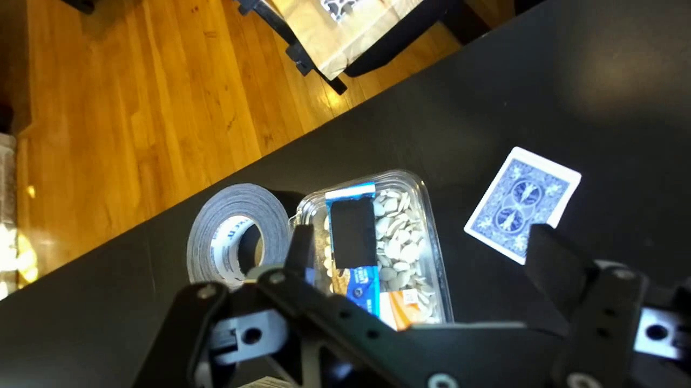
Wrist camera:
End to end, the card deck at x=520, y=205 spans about ten centimetres.
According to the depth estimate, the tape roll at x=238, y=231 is fifty-two centimetres from the camera.
